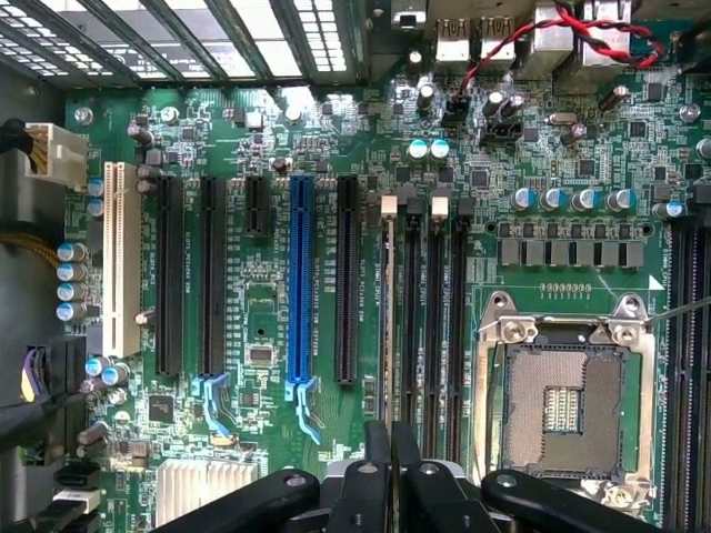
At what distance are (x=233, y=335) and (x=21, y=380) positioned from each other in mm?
93

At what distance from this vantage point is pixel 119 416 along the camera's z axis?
0.207 metres

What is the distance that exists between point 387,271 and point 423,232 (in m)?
0.024

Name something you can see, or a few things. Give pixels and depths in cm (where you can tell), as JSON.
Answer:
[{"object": "ram", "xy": [388, 301]}, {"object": "square chip socket", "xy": [560, 405], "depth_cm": 19.1}]

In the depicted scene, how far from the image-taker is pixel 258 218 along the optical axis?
7.63 inches

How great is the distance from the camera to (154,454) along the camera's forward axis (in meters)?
0.206

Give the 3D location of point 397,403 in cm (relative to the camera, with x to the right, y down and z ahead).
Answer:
(1.9, 5.9, 19.6)

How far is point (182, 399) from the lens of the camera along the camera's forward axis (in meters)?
0.205

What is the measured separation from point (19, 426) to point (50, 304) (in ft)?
0.244

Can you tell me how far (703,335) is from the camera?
0.182m

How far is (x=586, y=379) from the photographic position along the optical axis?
7.46 inches

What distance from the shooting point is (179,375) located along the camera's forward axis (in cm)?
20.5

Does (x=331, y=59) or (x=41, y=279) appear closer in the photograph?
(x=331, y=59)

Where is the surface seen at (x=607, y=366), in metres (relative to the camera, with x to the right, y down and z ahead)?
(0.110, 0.042, 0.189)

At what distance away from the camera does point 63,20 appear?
0.489ft

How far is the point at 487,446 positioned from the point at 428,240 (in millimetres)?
96
